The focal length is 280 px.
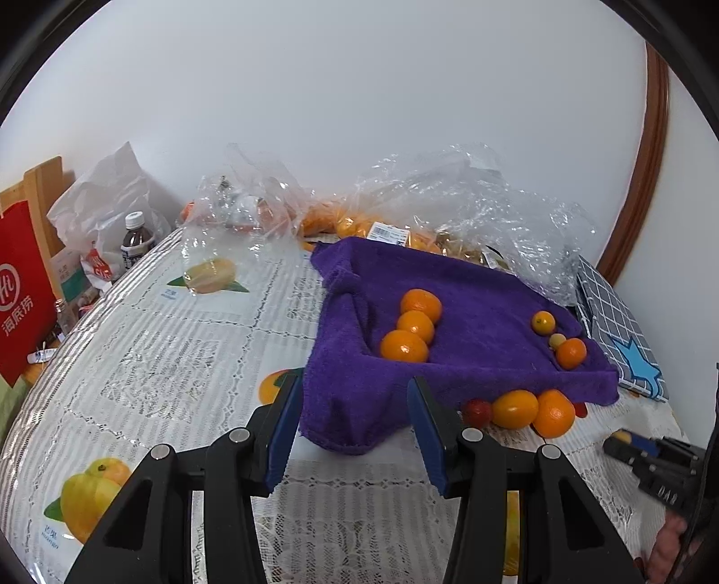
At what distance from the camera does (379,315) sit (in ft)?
0.865

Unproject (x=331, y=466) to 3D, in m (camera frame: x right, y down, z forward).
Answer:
(-0.013, 0.089, 0.139)

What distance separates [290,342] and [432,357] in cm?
12.1

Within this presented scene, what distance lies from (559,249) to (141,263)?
604 mm

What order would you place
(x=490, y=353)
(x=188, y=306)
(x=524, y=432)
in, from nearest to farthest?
(x=524, y=432) < (x=188, y=306) < (x=490, y=353)

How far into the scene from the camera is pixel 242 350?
195 mm

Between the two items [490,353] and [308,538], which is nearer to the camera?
[308,538]

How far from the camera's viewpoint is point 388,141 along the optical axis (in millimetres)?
408

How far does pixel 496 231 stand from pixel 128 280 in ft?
1.703

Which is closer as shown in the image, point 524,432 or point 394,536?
point 394,536

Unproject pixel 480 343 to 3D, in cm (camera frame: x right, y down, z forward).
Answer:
(12.9, 3.3, 26.4)

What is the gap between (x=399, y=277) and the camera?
0.338 metres

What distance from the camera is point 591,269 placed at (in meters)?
0.431

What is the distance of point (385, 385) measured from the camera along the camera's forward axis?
160 millimetres

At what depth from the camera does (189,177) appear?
1.386 feet

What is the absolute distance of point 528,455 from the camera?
0.063 metres

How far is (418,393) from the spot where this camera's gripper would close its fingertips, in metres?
0.040

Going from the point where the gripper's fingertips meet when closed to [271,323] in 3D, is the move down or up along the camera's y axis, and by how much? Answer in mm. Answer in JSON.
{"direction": "up", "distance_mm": 24}

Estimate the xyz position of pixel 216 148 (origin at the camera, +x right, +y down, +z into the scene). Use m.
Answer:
(-0.254, -0.297, 0.396)

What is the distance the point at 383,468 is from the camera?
0.144m

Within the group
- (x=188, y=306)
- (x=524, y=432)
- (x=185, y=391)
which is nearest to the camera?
(x=185, y=391)

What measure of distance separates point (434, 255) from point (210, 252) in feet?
0.899

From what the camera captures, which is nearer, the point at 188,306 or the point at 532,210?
the point at 188,306

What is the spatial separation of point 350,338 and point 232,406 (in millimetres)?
89

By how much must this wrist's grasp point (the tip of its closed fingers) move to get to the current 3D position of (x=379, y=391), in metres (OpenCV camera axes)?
(0.015, 0.013, 0.028)

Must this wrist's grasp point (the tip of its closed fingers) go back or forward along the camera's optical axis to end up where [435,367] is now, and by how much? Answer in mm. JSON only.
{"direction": "forward", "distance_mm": 42}

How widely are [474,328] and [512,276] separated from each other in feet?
0.478
